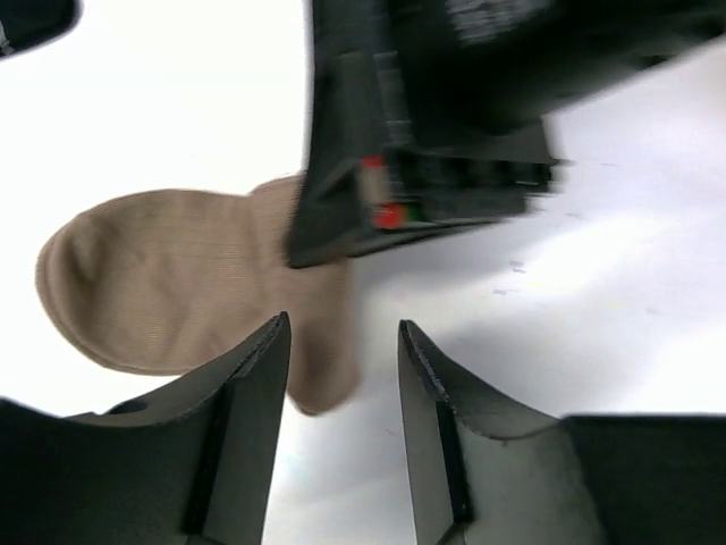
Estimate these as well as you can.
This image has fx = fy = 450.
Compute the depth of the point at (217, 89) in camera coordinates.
22.6cm
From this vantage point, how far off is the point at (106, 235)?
19.1cm
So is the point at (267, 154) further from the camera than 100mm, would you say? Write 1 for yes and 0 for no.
1
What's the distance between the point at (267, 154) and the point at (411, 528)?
19.2cm
